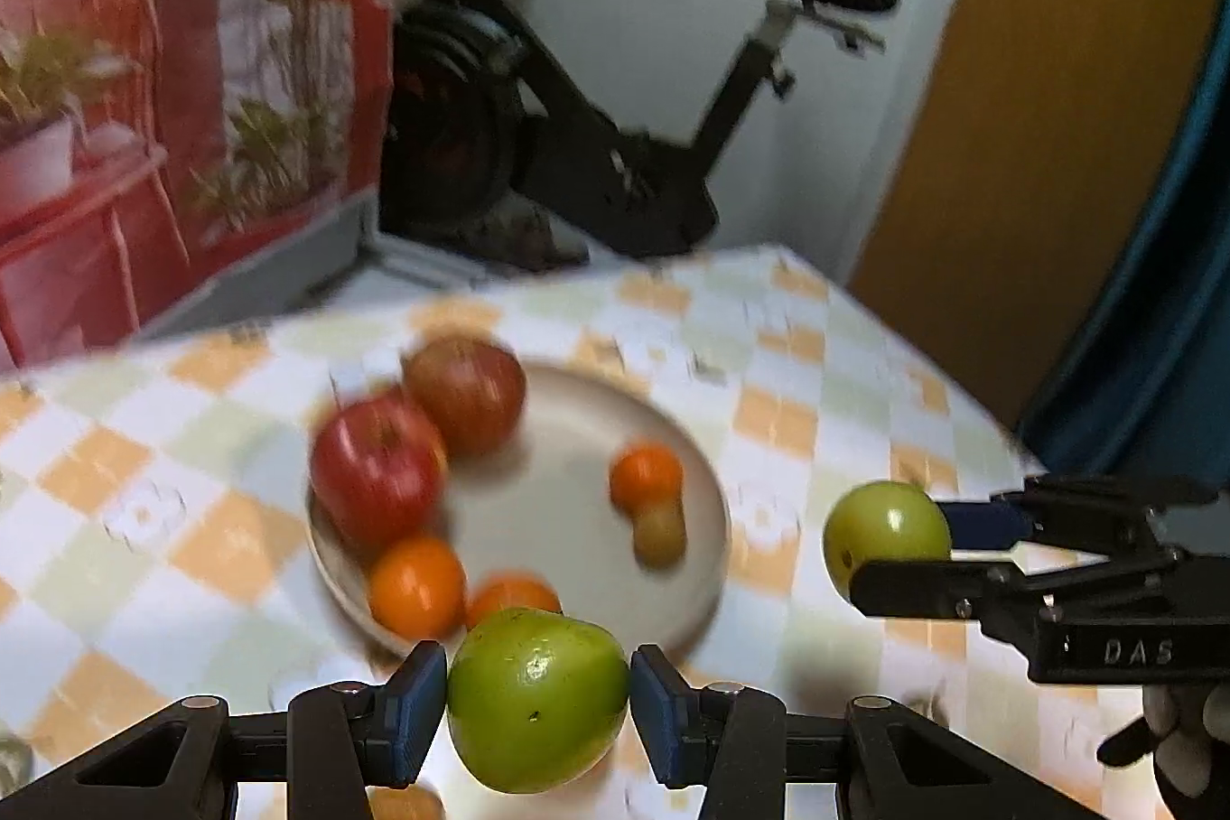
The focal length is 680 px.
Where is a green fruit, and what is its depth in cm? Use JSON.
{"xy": [535, 702], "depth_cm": 13.8}
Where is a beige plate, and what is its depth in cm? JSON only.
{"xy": [567, 422], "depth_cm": 36.9}
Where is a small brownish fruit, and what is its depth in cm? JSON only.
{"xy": [657, 530], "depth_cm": 30.3}
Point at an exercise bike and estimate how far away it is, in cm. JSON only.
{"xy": [563, 156], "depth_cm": 116.0}
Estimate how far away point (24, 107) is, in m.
0.49
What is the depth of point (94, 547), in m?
0.28
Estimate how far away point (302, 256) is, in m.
1.12
